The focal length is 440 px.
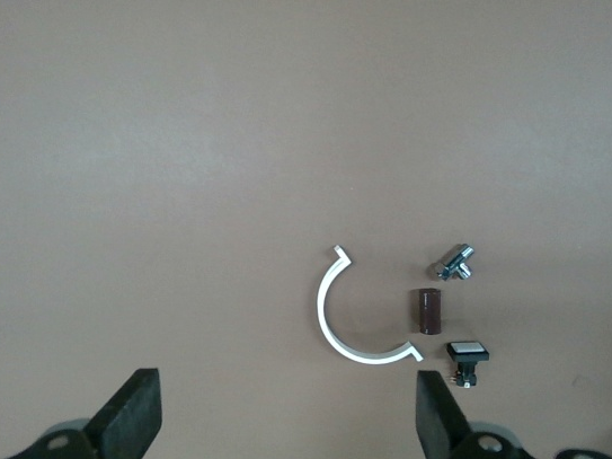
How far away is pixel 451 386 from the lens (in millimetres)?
637

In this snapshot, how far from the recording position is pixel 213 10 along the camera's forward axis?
0.594 meters

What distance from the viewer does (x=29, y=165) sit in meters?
0.608

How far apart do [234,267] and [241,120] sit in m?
0.206

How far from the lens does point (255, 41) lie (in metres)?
0.597

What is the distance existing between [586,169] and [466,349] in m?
0.311

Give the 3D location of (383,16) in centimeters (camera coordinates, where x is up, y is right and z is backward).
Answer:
(29.3, 10.7, -59.6)

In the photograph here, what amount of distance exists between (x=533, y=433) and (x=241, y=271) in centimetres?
50.0

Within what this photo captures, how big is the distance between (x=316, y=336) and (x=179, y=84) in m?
0.401

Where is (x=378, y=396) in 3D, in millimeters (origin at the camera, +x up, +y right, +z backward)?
(-245, 106, -637)

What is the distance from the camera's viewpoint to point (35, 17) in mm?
593

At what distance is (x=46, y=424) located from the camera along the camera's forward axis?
636 millimetres

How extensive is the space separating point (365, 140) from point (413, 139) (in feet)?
0.219

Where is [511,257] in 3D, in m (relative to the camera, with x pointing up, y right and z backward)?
(-0.041, 0.297, -0.623)

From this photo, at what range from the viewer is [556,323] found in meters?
0.631

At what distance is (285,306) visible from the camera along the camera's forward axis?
2.053 feet

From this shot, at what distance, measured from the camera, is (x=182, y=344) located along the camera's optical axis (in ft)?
2.064

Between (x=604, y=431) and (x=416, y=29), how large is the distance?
2.149ft
